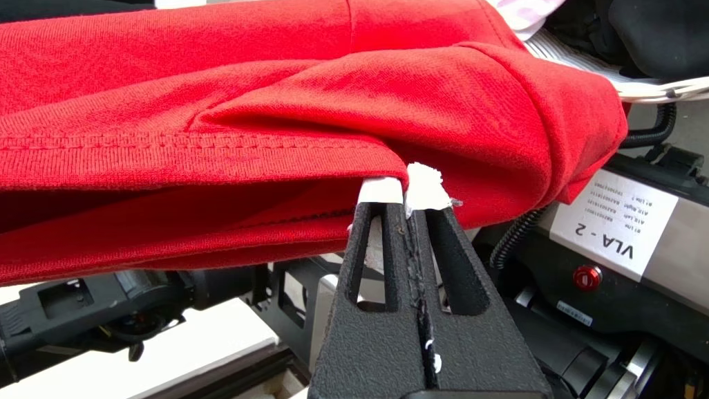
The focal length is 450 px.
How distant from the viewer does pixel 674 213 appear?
0.412 metres

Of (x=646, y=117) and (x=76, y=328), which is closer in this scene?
(x=76, y=328)

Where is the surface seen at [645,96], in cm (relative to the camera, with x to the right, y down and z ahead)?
(22.6, -8.0, 33.8)

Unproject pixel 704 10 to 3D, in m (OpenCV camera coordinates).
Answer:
(0.258, -0.139, 0.318)

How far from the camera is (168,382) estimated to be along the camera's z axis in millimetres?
1142

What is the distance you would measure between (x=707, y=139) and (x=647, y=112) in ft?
0.268

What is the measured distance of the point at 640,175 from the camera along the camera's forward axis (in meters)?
0.439

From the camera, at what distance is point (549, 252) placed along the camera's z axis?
1.692 ft

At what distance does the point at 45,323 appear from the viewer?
1.324 feet

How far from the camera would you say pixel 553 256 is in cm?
51.3

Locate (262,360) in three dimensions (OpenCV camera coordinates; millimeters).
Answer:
(-268, 467, 1305)

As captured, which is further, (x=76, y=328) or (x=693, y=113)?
(x=693, y=113)

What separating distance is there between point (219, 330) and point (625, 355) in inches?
42.63

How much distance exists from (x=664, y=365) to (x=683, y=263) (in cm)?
17.4

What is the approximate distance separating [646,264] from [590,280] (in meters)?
0.059

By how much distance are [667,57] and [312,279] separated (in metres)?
0.378

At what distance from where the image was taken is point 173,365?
118.4 cm

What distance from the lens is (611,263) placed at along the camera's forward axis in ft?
1.518

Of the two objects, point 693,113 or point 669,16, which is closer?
point 669,16

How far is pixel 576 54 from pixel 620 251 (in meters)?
0.208

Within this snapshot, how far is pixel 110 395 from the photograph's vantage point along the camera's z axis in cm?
107.6
